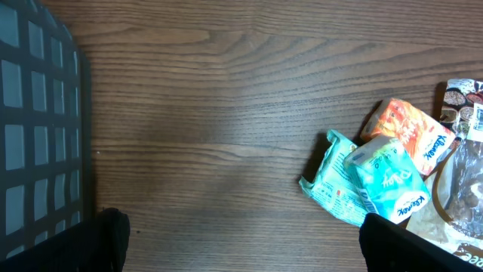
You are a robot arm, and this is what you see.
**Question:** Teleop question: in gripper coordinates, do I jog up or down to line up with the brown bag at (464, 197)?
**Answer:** Down

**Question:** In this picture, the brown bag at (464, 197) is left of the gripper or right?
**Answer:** Right

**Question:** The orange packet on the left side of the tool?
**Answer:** No

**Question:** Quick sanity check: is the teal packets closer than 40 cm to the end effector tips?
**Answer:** Yes

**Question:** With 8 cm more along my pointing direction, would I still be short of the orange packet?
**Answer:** Yes

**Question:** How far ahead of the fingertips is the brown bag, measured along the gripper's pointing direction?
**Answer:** 12.6 cm

